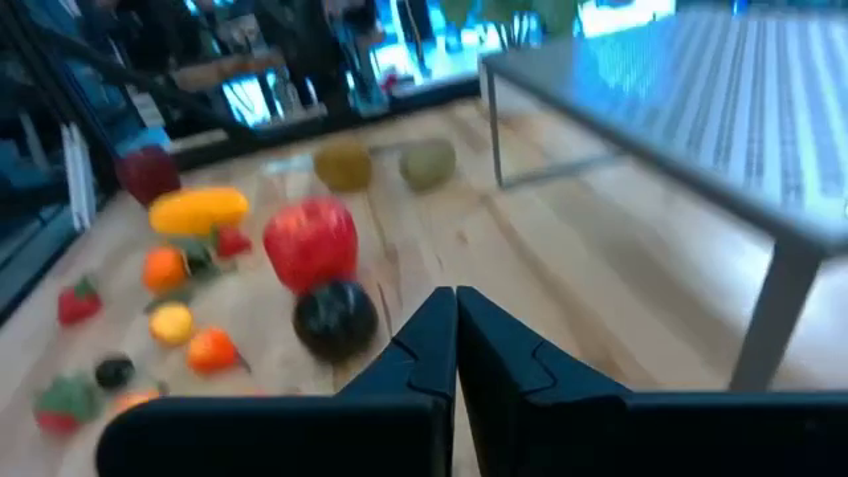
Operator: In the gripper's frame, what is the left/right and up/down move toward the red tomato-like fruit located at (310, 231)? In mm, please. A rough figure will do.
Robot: 95 mm left, then 55 mm down
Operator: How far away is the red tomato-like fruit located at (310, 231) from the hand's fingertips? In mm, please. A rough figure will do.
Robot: approx. 238 mm
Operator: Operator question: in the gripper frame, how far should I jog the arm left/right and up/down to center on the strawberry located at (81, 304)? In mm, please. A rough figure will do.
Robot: 321 mm left, then 138 mm down
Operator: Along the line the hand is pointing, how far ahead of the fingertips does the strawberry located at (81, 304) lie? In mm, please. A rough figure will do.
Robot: approx. 245 mm
